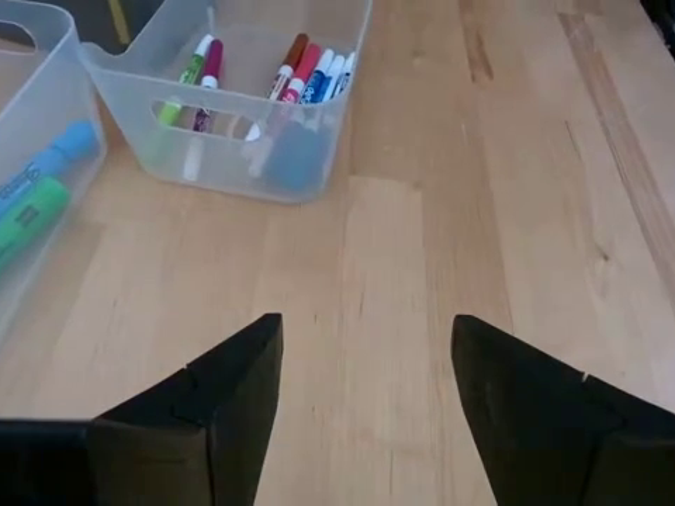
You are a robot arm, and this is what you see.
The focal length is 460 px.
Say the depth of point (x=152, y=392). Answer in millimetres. 65mm.
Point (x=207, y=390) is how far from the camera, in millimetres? 66mm.
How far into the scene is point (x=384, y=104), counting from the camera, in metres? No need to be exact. 0.34m.
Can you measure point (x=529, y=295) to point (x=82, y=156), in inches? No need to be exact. 11in.
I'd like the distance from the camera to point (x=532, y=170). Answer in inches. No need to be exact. 13in.
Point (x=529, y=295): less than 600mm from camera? Yes.
